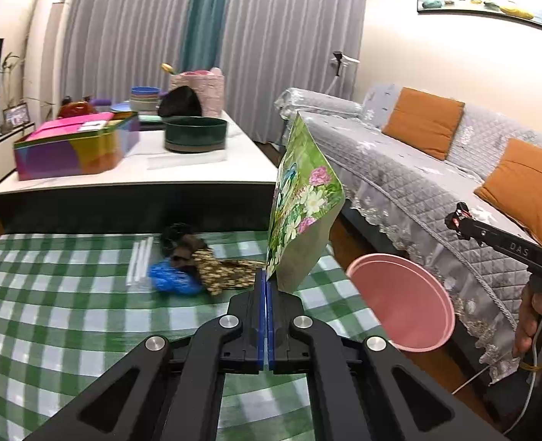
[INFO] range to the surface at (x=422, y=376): 0.048 metres
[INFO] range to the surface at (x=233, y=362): 0.066 metres
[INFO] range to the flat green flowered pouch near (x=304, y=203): 0.105 metres
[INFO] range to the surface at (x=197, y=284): 0.278 metres
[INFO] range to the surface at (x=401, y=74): 1.445 metres
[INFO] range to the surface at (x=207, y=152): 0.456 metres
